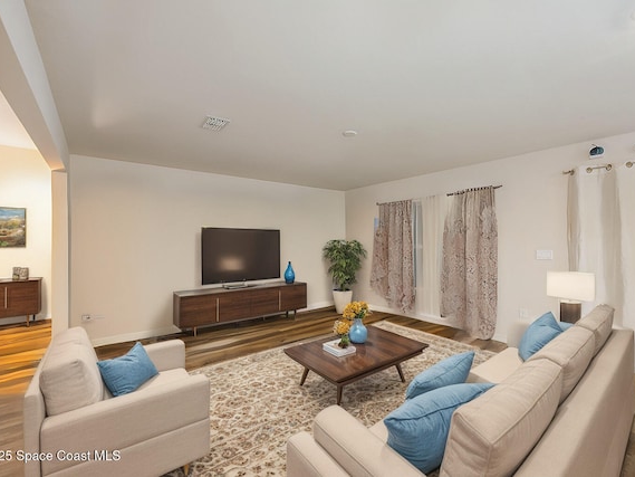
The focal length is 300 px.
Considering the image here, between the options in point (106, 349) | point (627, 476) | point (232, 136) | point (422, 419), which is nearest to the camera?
point (422, 419)

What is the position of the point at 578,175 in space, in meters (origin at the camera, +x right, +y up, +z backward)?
(3.02, 0.72, -3.35)

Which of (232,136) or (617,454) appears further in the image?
(232,136)

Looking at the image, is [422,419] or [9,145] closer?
[422,419]

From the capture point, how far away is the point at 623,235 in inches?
121

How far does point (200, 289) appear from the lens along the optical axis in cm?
473

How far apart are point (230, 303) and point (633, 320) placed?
486cm

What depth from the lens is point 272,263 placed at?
536cm

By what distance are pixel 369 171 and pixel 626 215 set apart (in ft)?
10.2

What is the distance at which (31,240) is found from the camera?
496 centimetres

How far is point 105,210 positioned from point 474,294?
5.25 meters

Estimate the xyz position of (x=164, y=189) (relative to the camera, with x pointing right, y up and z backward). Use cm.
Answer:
(-225, 73, -451)

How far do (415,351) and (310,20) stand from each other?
263 cm

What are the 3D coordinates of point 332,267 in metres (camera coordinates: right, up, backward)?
(0.30, -0.59, -6.09)

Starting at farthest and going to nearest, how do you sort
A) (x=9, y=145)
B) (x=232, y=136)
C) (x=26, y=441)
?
(x=9, y=145), (x=232, y=136), (x=26, y=441)

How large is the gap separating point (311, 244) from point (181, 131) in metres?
3.42

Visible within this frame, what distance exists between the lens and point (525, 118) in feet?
8.90

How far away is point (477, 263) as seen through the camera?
14.0 ft

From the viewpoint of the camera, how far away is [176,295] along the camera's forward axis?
4.31 m

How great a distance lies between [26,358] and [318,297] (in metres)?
4.24

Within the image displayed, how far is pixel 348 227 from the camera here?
256 inches

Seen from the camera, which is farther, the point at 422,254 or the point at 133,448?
the point at 422,254

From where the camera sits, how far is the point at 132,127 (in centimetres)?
302
